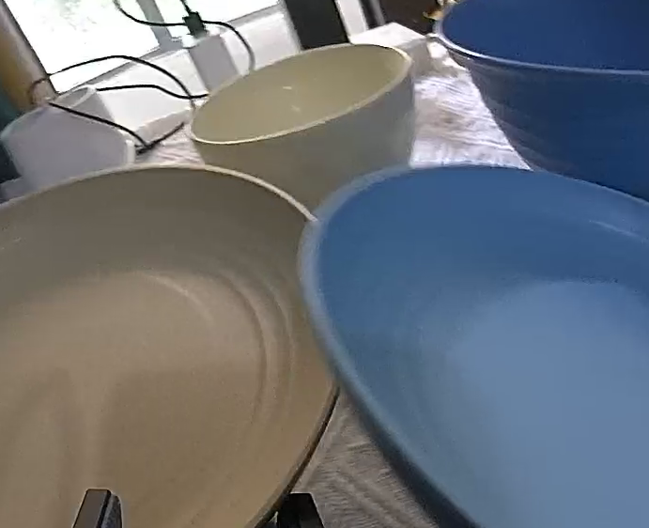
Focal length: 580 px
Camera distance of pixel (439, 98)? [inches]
about 15.1 in
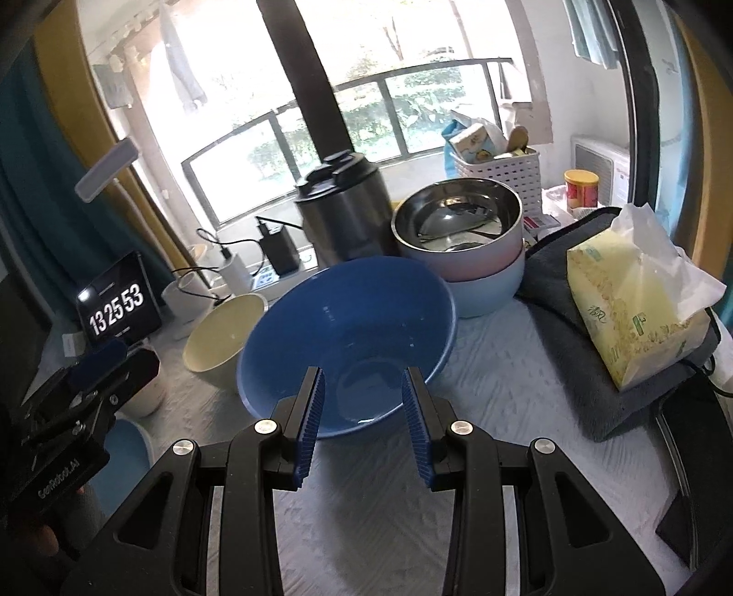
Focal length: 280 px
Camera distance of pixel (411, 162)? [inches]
about 67.4 in
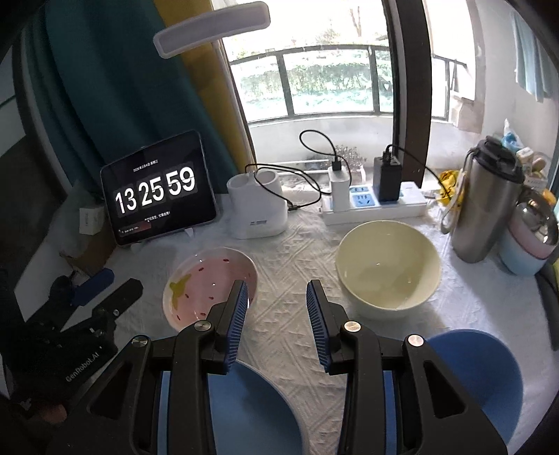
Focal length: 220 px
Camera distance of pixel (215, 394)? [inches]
about 6.7 in
